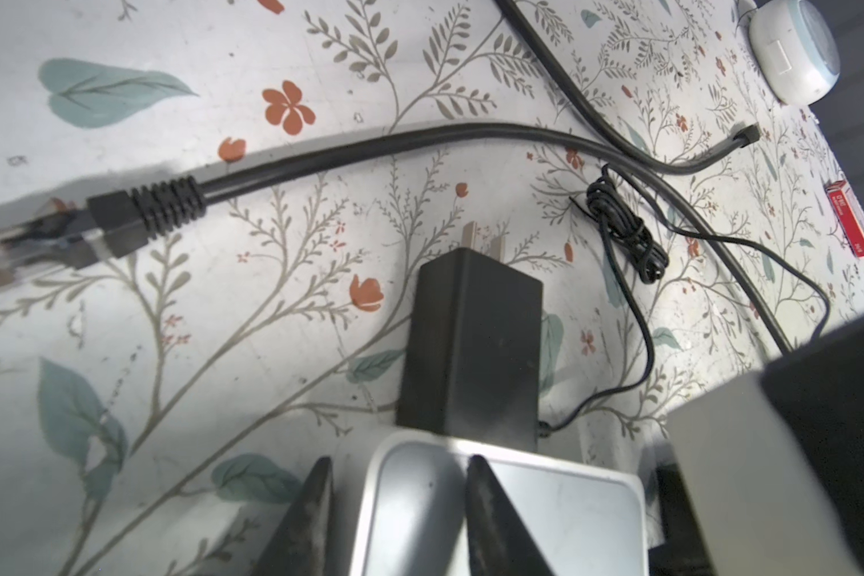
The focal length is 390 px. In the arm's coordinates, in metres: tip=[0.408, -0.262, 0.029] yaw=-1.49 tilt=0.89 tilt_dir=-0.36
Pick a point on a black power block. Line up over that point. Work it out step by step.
Black power block: pixel (469, 390)
Where the gripper would land: (396, 483)
Offset right in the picture: about 0.017 m
Offset up in the picture: about 0.020 m
Picture right, in the arm's axes = (cos(yaw), sin(yaw)) = (cos(-1.49), sin(-1.49)) = (0.081, -0.997)
Picture up, in the arm's axes = (-sin(yaw), cos(yaw)) = (0.997, 0.081)
Move = offset right * picture right + offset up * picture up = 0.017 * (0.081, -0.997) + 0.020 * (0.997, 0.081) = (0.021, -0.015) m
Goal = tip + move = (0.408, -0.262) + (0.021, -0.015) = (0.429, -0.277) m
Distance to move = sqrt(0.021^2 + (-0.015)^2) = 0.026 m
Lined up to begin with (within 0.02 m)? 0.026 >= 0.02, so no
